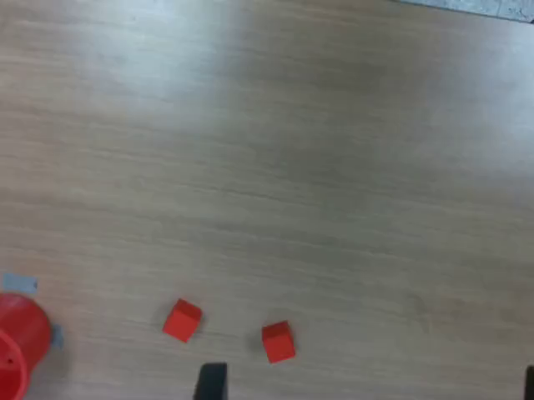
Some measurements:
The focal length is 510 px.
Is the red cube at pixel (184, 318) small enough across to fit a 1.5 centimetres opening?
no
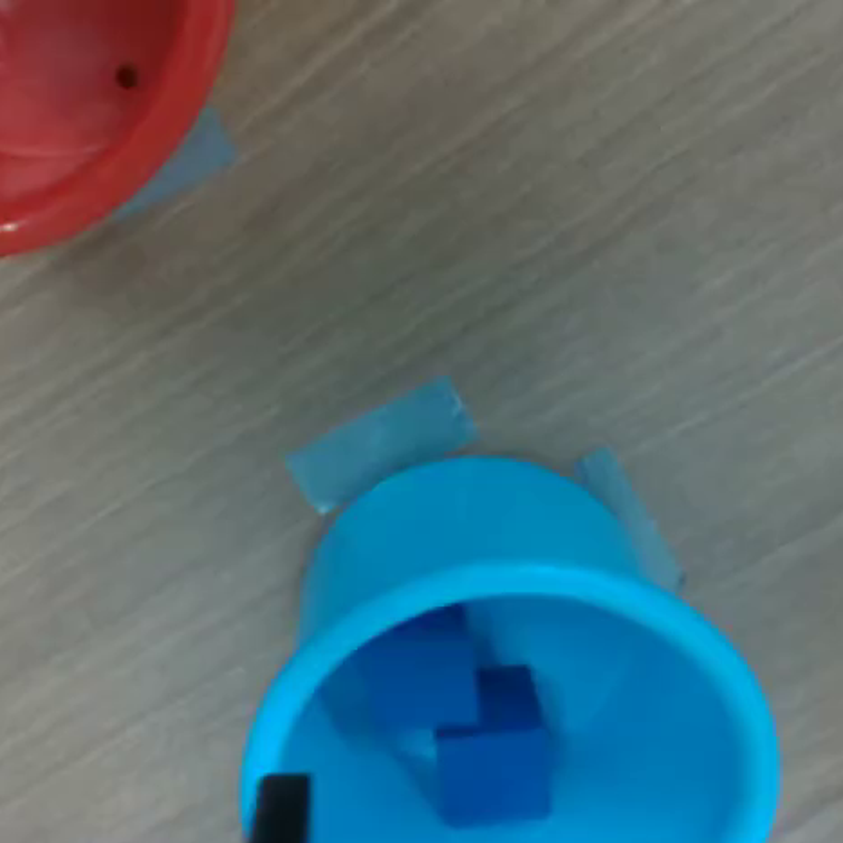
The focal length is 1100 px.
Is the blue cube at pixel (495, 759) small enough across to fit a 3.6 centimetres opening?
yes
